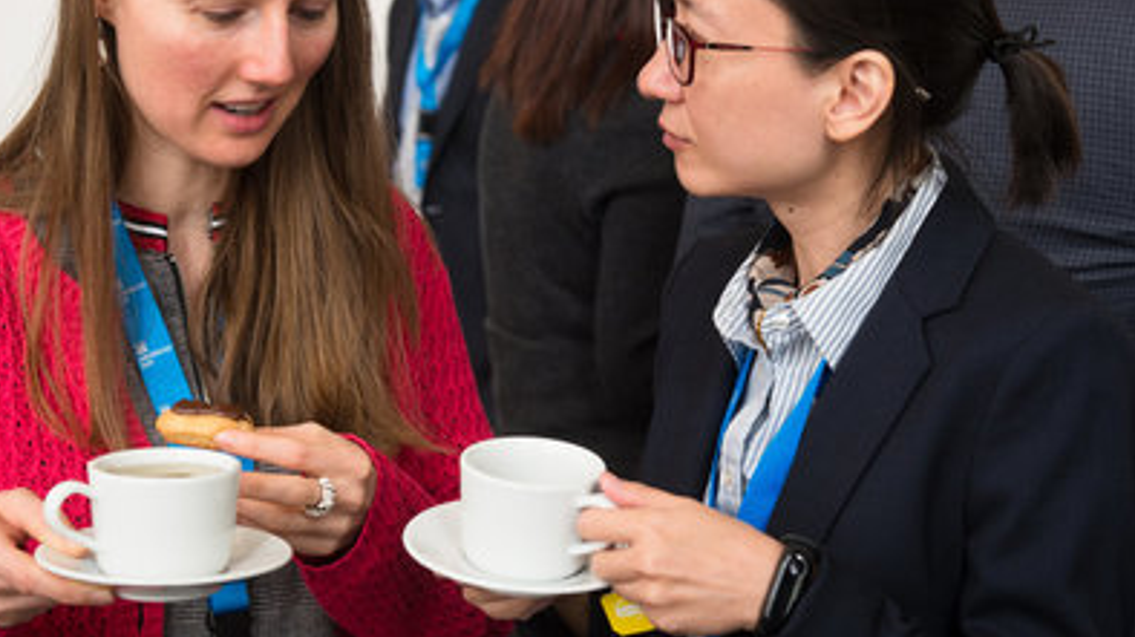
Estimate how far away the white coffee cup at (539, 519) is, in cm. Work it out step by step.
Edges: (529, 436), (529, 583)
Real size ≈ 11.5 cm
Size in pixels = 583 - 436 = 147 px
Focal length ≈ 1500 px
Distance = focal length * real size / size in pixels = 1500 * 11.5 / 147 = 117.3 cm
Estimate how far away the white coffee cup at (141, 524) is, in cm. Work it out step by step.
Edges: (42, 513), (236, 513)
Real size ≈ 14.4 cm
Size in pixels = 236 - 42 = 194 px
Distance = focal length * real size / size in pixels = 1500 * 14.4 / 194 = 111.3 cm
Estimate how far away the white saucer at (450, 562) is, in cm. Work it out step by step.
Edges: (415, 515), (590, 592)
Real size ≈ 15.3 cm
Size in pixels = sqrt((590 - 415)^2 + (592 - 515)^2) = 191 px
Distance = focal length * real size / size in pixels = 1500 * 15.3 / 191 = 120.2 cm
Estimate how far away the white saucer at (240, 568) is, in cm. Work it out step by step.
Edges: (50, 573), (291, 550)
Real size ≈ 18.2 cm
Size in pixels = sqrt((291 - 50)^2 + (573 - 550)^2) = 242 px
Distance = focal length * real size / size in pixels = 1500 * 18.2 / 242 = 112.8 cm
